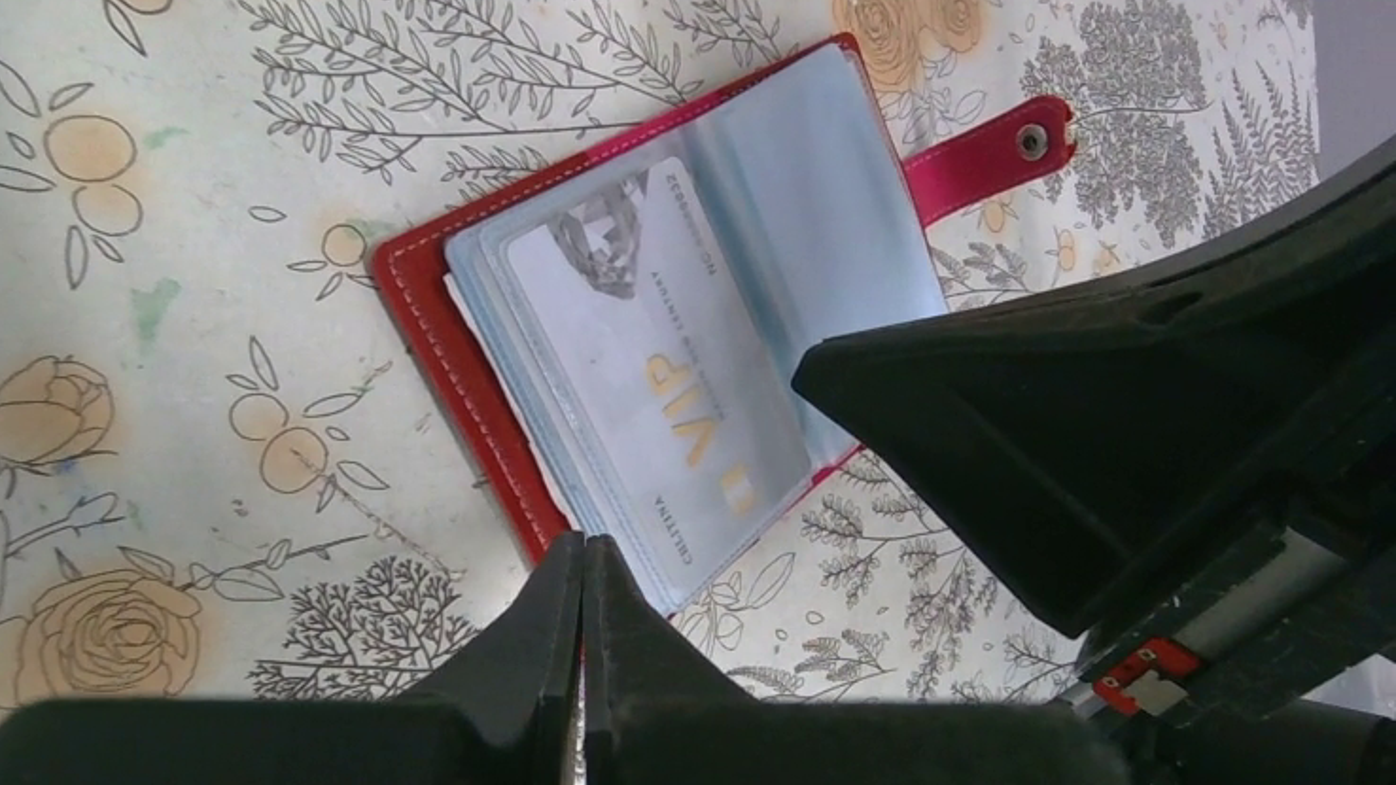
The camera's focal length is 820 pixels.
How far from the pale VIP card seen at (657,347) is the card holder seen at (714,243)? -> roughly 3.0 cm
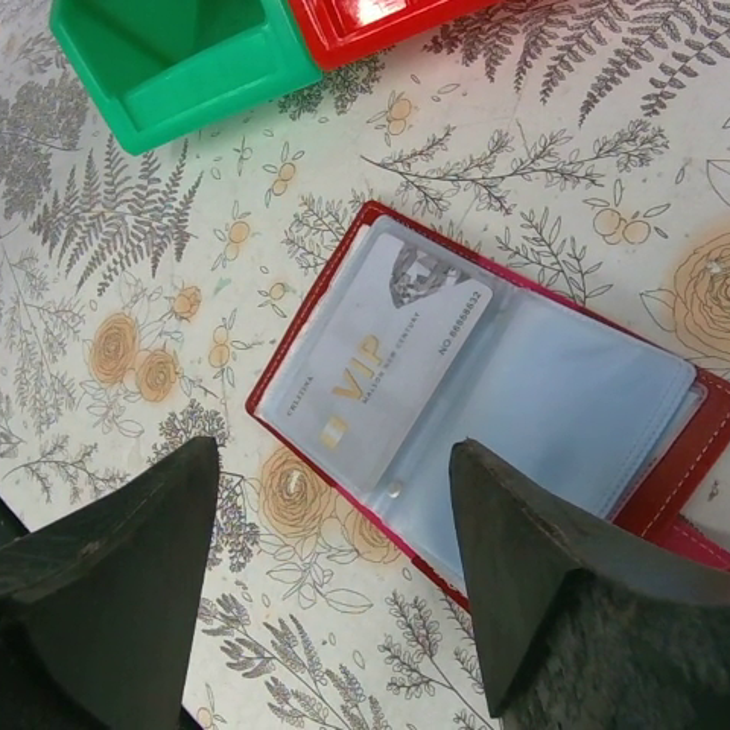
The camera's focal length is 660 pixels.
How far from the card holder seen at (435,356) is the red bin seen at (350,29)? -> roughly 13.3 cm
